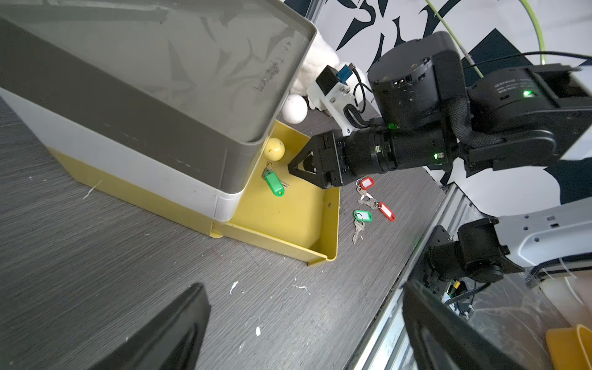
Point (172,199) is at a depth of two hundred fifteen millimetres.
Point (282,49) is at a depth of two hundred seven millimetres.
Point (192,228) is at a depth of two hundred seventy-nine millimetres.
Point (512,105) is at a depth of one hundred seventy-two millimetres.
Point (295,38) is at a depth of two hundred thirty millimetres.
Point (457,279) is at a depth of four hundred twenty-one millimetres.
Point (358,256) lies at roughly three hundred eighty-nine millimetres from the camera.
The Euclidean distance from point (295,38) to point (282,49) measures thirty-six millimetres.
